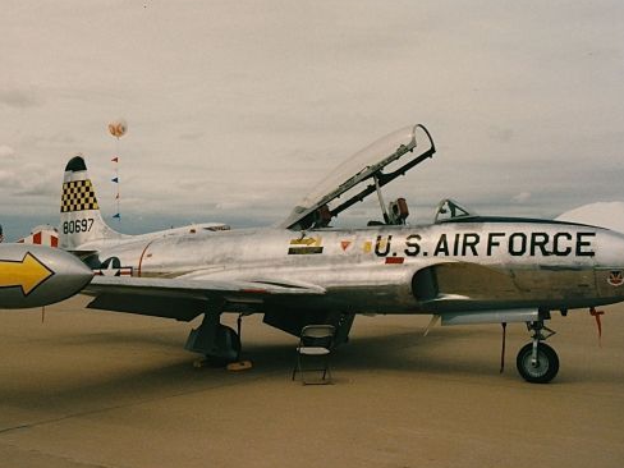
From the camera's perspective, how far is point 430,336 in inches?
502

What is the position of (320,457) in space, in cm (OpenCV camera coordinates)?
(6, 166, 469)

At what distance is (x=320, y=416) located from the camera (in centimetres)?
598

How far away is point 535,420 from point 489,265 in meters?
2.28

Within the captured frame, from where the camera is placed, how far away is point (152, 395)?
6.94 metres

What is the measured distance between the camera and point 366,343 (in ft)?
38.6

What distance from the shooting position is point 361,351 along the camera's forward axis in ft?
35.2

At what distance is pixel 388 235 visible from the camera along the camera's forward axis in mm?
8379

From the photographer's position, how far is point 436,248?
800 centimetres

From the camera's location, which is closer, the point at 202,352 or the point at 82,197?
the point at 202,352

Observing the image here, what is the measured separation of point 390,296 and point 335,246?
1.09 metres

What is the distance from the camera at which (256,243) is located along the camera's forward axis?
933 cm

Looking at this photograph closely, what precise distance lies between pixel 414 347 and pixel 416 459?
6.72 metres

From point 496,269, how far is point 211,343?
12.5 ft

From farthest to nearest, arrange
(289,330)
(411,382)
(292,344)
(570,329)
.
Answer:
1. (570,329)
2. (292,344)
3. (289,330)
4. (411,382)

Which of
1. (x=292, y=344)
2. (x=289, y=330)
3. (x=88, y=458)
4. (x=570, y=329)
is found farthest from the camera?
(x=570, y=329)

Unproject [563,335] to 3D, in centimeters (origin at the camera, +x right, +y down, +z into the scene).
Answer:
(509, 207, 1309)

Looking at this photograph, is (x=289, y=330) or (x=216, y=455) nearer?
(x=216, y=455)

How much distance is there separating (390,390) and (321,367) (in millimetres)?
1832

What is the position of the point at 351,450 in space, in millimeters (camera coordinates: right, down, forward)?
(299, 1667, 4869)

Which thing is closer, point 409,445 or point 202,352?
point 409,445

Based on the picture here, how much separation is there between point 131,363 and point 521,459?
614cm

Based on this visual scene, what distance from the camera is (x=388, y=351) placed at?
1078cm
